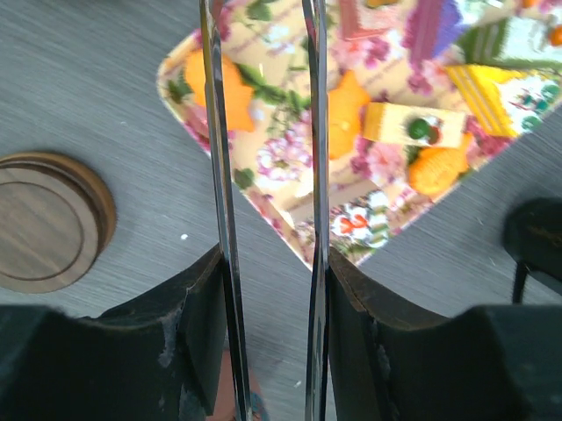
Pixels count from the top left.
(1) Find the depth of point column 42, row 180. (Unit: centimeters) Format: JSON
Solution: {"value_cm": 21.6}
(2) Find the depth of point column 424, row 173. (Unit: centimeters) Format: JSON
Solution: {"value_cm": 27.1}
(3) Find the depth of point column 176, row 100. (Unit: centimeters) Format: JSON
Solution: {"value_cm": 23.6}
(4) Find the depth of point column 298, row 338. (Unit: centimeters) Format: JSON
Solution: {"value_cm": 31.9}
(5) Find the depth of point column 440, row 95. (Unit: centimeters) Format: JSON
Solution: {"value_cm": 27.0}
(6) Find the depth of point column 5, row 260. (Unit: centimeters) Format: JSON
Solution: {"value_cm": 22.7}
